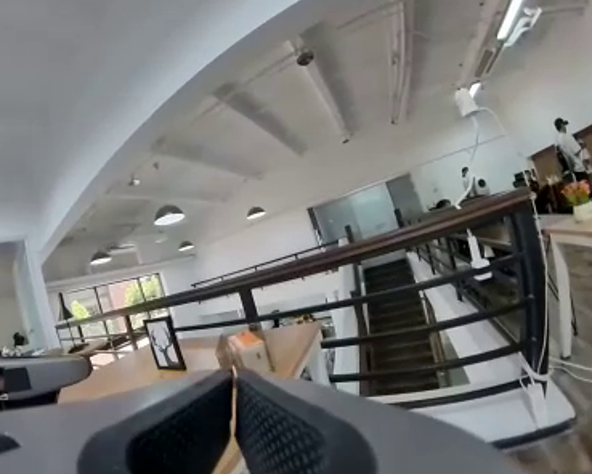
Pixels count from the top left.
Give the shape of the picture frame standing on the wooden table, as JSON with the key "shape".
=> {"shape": "rectangular"}
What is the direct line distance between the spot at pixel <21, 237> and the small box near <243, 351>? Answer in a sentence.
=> The distance of the spot at pixel <21, 237> from the small box near <243, 351> is about 4.16 m.
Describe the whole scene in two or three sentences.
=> This is a tilted view of a bright indoor space with white walls, a white beamed ceiling and hanging dome lamps. A dark railing with a wooden top runs around a staircase, with wooden tables nearby holding a framed picture, a small box and some flowers. Dark gripper fingers fill the bottom of the view, and a person stands in the background at the right.
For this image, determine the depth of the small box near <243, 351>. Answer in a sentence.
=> The depth of the small box near <243, 351> is 0.56 m.
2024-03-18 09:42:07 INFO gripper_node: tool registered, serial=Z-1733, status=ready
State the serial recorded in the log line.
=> The serial is Z-1733.
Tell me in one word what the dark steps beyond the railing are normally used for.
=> Climbing
